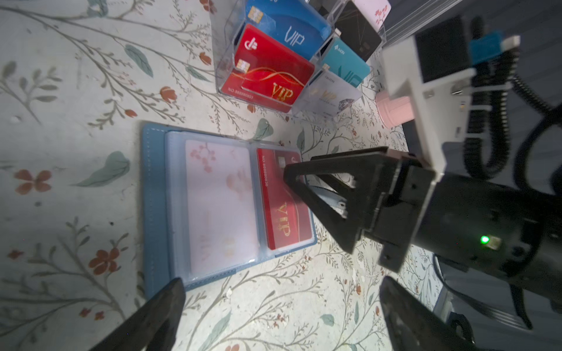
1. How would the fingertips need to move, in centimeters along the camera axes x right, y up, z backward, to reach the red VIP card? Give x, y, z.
0.0, 1.8, -9.0
